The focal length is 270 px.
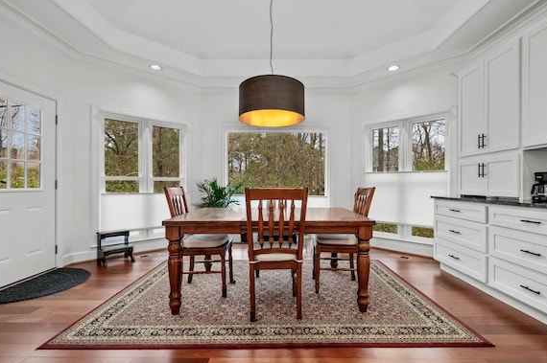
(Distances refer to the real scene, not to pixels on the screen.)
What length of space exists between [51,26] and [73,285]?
281 cm

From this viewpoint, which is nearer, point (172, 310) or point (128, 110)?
point (172, 310)

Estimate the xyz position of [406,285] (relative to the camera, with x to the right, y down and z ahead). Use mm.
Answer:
(1354, 1063, 2665)

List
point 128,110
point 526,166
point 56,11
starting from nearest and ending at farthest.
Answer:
point 526,166, point 56,11, point 128,110

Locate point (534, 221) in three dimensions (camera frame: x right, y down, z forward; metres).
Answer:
(1.99, 0.31, 1.97)

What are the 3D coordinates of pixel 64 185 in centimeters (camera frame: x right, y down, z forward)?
(-265, 5, 357)

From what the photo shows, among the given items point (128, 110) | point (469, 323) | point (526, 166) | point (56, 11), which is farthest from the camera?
point (128, 110)

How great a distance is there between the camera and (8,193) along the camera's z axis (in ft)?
9.41

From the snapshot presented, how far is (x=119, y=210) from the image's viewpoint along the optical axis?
13.2 ft

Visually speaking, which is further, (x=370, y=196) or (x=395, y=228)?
(x=395, y=228)

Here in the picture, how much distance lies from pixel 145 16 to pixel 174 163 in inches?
82.1

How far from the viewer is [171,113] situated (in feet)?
14.7

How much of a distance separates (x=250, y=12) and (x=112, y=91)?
7.36ft

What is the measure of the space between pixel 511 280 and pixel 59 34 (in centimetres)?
525

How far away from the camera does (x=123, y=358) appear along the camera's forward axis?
5.43ft

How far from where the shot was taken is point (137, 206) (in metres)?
4.16

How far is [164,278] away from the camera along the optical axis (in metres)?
3.00

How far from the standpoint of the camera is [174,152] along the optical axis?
461cm

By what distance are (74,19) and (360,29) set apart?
3336 mm

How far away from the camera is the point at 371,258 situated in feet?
12.3

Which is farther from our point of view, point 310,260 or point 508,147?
point 310,260

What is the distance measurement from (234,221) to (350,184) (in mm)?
2942

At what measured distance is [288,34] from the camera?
3.73 metres
